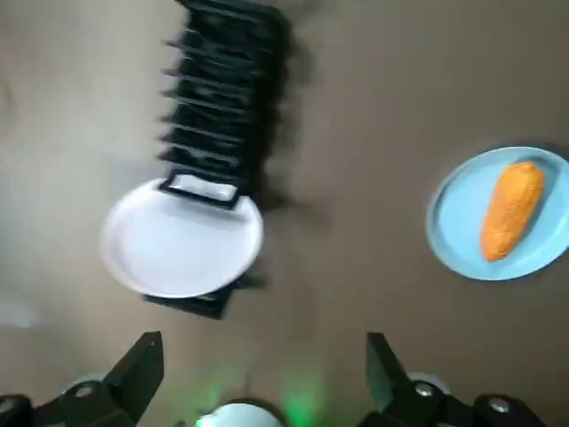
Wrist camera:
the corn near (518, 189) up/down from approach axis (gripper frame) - 2.2 inches up
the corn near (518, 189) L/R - right
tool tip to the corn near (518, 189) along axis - 9.9 inches
